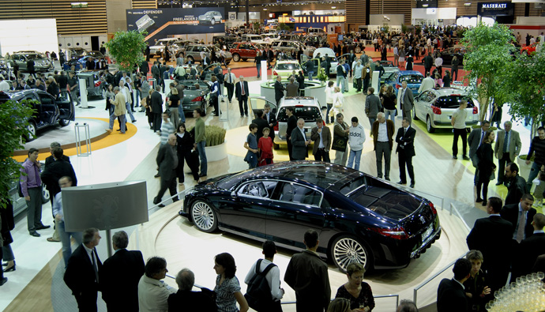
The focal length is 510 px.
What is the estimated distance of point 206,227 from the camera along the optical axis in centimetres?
823

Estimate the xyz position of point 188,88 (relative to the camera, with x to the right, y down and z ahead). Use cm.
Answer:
(-310, -248, 1886)

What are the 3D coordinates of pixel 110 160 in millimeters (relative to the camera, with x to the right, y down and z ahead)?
(-4237, 124, 13414)

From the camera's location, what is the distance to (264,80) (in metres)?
24.8

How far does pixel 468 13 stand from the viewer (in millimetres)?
65125

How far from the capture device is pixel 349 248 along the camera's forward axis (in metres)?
6.82

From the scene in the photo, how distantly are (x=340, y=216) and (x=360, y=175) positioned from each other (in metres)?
1.21

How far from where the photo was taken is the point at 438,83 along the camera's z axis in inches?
810

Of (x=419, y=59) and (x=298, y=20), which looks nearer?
(x=419, y=59)

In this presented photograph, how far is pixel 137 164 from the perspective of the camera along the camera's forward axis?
42.9 feet

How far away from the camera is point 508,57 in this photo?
12.8 metres

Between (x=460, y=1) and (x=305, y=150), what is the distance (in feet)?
206

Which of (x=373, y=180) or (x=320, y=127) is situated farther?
(x=320, y=127)

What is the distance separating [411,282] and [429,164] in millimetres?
6246

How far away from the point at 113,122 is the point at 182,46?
23.6 metres

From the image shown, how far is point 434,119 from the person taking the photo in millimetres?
15273

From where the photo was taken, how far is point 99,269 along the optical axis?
554 centimetres

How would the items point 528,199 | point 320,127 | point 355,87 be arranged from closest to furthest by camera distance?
1. point 528,199
2. point 320,127
3. point 355,87

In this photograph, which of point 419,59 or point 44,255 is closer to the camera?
point 44,255

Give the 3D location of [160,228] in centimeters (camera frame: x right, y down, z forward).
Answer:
(-183, 119, 838)

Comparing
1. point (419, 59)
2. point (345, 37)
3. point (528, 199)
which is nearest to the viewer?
point (528, 199)

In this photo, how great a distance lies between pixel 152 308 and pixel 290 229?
284 centimetres

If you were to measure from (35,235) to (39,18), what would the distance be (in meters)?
35.2
